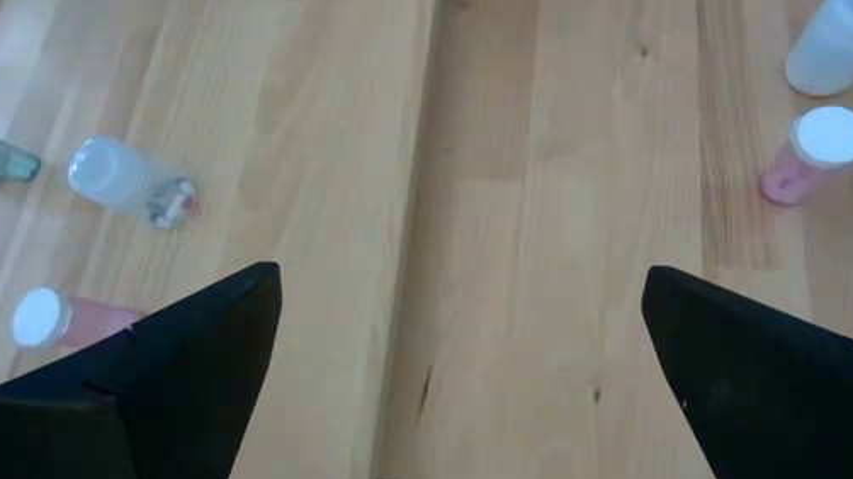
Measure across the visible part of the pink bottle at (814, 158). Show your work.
Physical span: about 2.6 cm
Edge pixels: (792, 127), (828, 176)
Apparent span = sqrt((828 - 792)^2 + (176 - 127)^2) = 61 px
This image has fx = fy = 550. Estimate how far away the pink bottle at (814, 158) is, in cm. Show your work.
Distance = focal length * physical span / apparent span = 550 * 2.6 / 61 = 23.4 cm
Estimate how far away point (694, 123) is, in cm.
30.9
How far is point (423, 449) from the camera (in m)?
0.29
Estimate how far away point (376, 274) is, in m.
0.28
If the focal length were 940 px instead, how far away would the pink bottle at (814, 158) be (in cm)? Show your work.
Distance = focal length * physical span / apparent span = 940 * 2.6 / 61 = 40.1 cm
